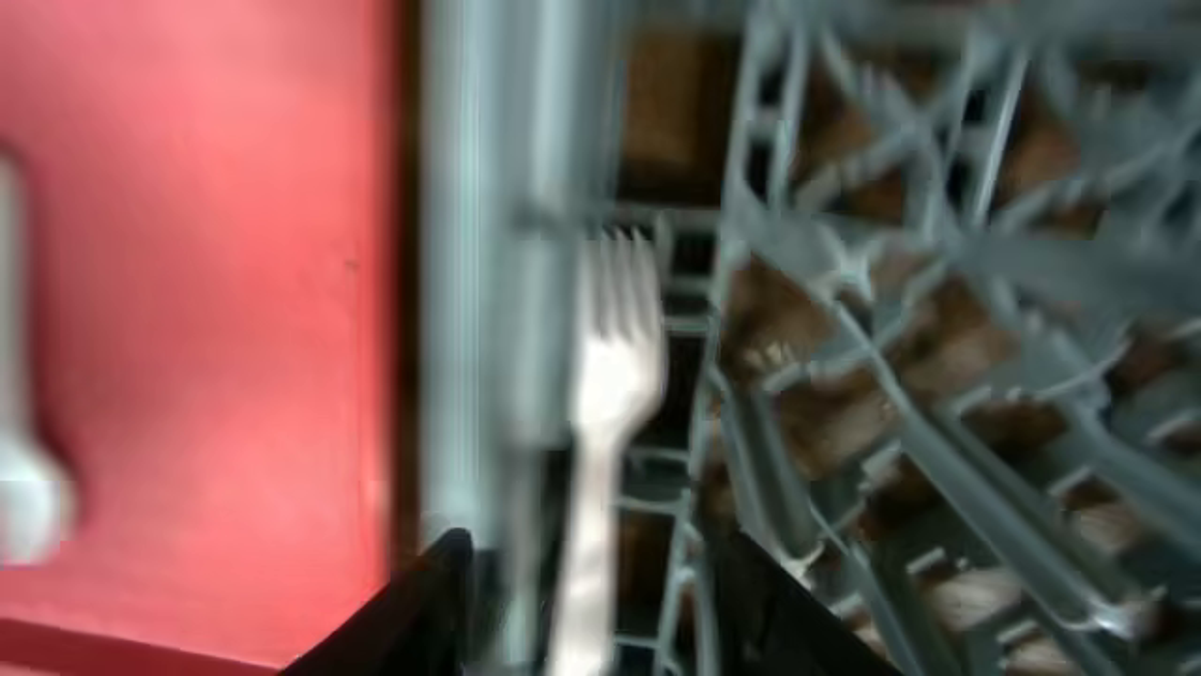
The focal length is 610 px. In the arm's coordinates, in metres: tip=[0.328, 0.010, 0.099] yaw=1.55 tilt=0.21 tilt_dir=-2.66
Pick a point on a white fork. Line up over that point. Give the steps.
White fork: pixel (610, 406)
Where the gripper would land: (619, 423)
Offset right in the image ~ -0.002 m
Offset up in the image ~ 0.005 m
Image right, in the arm's axes = (cos(yaw), sin(yaw)) = (cos(1.55), sin(1.55)) = (0.021, 1.000)
Image up, in the arm's axes = (-sin(yaw), cos(yaw)) = (-1.000, 0.021)
Move = offset right * image right + offset up * image up = -0.002 * (0.021, 1.000) + 0.005 * (-1.000, 0.021) = (-0.005, -0.002) m
Goal = tip + move = (0.328, 0.010) + (-0.005, -0.002) = (0.323, 0.008) m
Distance to move = sqrt((-0.005)**2 + (-0.002)**2) = 0.005 m
Lined up before moving (within 0.02 m)? 0.005 < 0.02, so yes
